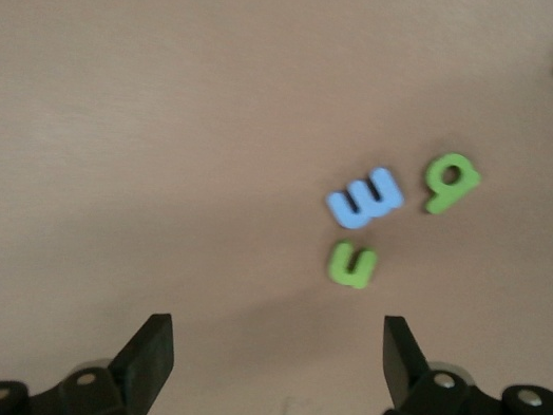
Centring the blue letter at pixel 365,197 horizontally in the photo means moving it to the left.
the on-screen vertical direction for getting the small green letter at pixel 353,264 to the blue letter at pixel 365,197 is up
